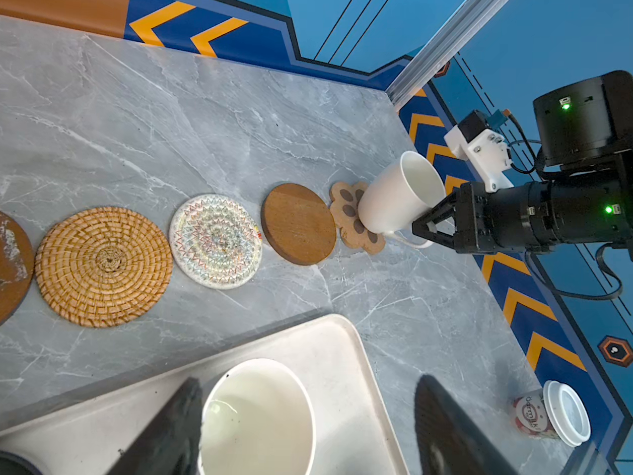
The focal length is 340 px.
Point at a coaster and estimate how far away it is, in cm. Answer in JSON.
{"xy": [213, 232], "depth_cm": 37.7}
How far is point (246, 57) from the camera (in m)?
0.582
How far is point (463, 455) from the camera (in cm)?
6.7
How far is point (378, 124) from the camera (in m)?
0.697
